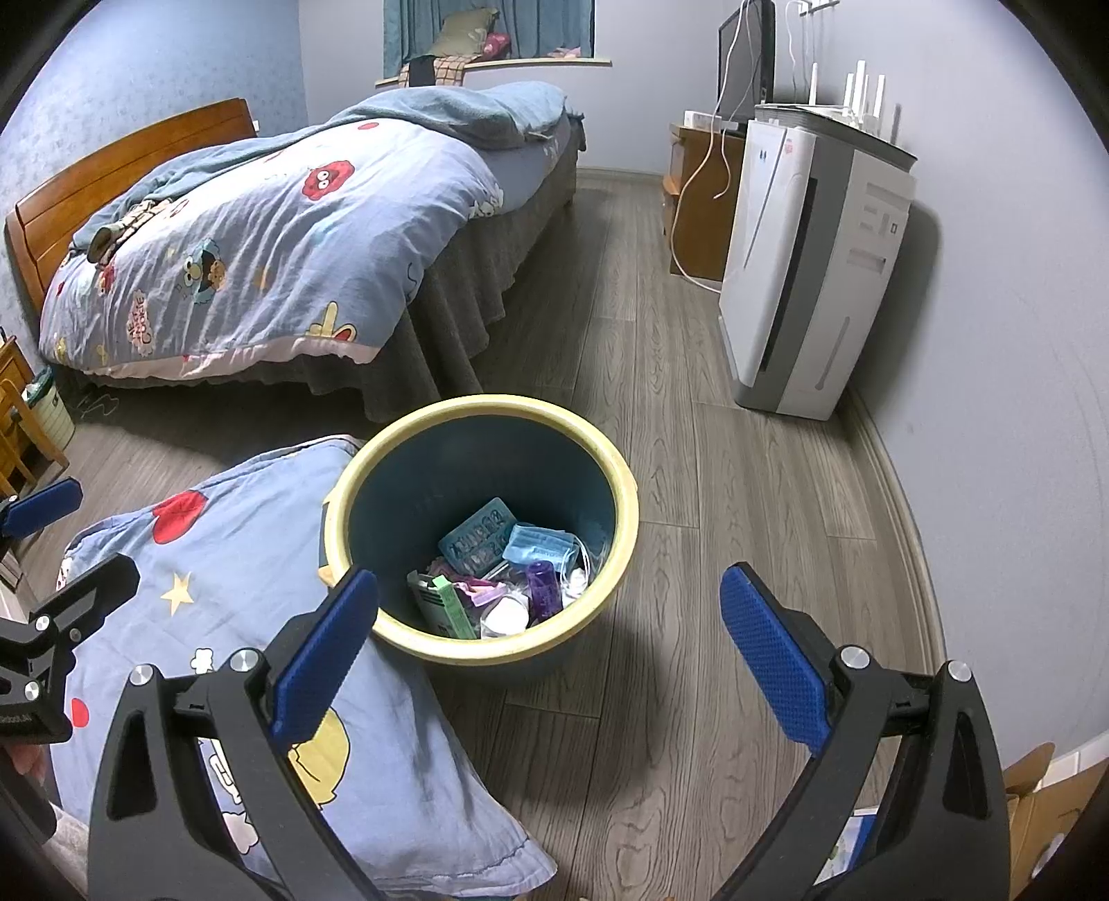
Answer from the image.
In the real scene, the white air purifier at [811, 278] and the blue face mask at [540, 546] are separated by 618 millimeters, point to point.
The teal blister pack appears at a camera distance of 501 millimeters.
The span of the teal blister pack from edge to edge is 66 millimeters.
Along its longest axis, the teal blister pack measures 101 millimeters.
Of the blue cartoon quilt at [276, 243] and the white air purifier, the one nearer the lens is the blue cartoon quilt.
